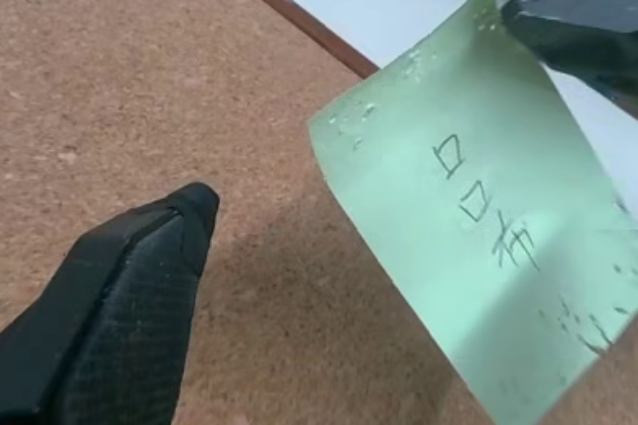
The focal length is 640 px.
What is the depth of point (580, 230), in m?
0.119
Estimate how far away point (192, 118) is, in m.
0.212
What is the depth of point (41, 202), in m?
0.154
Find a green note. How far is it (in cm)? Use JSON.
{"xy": [463, 168], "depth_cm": 12.2}
